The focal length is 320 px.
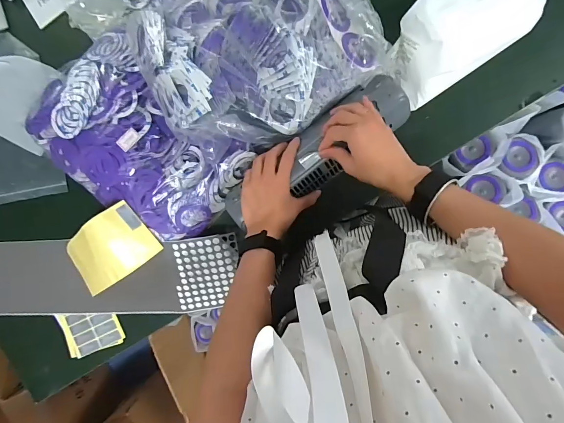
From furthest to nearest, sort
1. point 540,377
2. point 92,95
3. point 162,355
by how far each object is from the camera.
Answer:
1. point 162,355
2. point 92,95
3. point 540,377

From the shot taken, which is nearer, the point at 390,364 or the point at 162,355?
the point at 390,364

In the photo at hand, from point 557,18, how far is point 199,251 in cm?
65.7

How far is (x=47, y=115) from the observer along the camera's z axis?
54.2 cm

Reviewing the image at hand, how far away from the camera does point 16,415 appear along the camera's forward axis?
3.088 feet

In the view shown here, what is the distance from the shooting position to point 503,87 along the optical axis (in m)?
0.519

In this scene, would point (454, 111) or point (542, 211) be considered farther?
point (542, 211)

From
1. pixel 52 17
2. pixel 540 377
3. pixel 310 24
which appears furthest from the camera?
pixel 52 17

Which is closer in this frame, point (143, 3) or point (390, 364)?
point (390, 364)

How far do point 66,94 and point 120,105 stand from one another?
9.2 cm

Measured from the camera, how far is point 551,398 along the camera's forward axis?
0.505 feet

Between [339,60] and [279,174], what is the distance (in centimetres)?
19.5

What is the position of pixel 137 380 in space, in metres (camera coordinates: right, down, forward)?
(-0.555, 0.649, 1.251)

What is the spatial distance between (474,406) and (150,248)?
0.502m

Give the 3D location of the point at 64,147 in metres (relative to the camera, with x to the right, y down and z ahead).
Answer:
(-0.364, -0.108, 0.545)

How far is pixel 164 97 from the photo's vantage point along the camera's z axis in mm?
471

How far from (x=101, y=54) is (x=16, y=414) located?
41.35 inches

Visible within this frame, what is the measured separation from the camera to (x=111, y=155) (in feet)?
1.726

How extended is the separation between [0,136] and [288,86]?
566 millimetres

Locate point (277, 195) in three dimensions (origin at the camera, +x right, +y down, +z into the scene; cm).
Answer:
(-0.7, -2.2, 45.8)

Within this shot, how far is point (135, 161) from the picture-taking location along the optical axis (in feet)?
1.741

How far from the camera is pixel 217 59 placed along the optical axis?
47.3cm

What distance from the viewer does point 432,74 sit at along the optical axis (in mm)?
465
